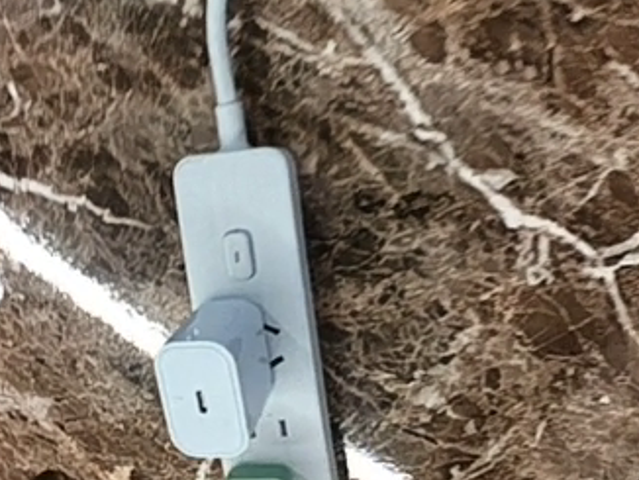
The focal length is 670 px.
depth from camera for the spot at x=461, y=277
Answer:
That's 26.7 centimetres.
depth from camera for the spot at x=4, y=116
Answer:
That's 27.7 centimetres.
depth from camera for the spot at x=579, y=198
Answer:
That's 25.6 centimetres.
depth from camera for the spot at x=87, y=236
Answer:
That's 28.3 centimetres.
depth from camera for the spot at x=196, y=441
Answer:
That's 21.4 centimetres.
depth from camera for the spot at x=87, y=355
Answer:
That's 29.4 centimetres.
